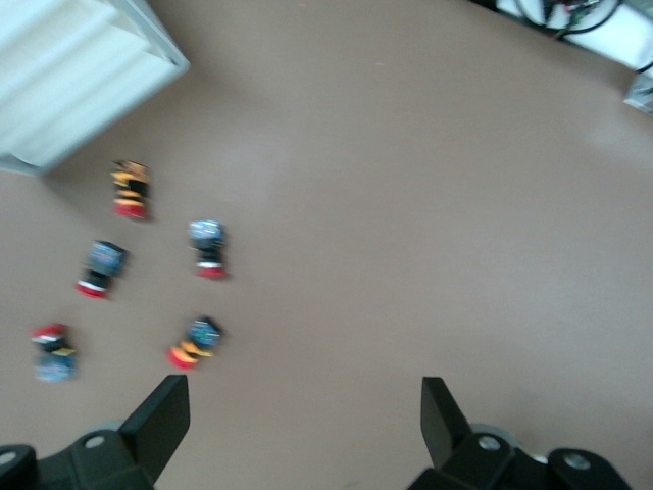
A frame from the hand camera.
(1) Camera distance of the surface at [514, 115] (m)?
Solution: 0.542 m
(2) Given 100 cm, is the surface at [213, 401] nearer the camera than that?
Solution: yes
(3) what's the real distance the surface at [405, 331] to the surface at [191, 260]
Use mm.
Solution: 325 mm
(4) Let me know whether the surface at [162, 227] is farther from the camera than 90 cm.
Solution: no
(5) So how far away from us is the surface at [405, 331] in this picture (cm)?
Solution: 55.9 cm
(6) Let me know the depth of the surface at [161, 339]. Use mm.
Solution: 581 mm
